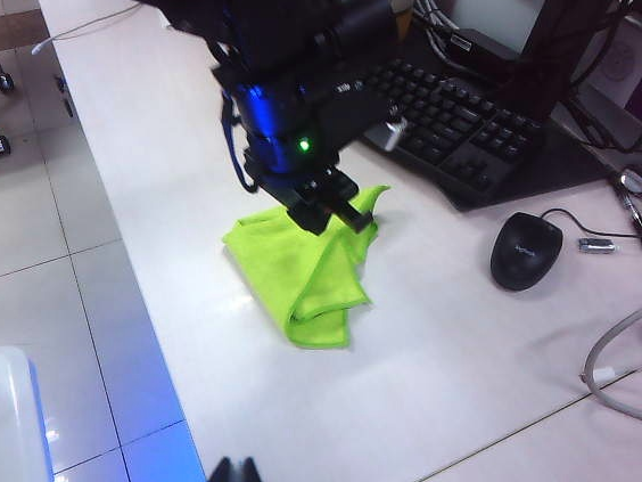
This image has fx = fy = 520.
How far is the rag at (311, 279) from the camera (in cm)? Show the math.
Actual span ≈ 13.0 cm
Edges: (239, 270), (363, 286)
Span in pixels = √((363 − 239)² + (286 − 270)²) = 125 px
Depth = focal length × actual span ÷ span in pixels = 520 × 13.0 ÷ 125 = 54.1 cm
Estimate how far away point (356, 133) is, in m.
0.426
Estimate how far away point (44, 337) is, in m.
1.363
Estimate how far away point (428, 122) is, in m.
0.646
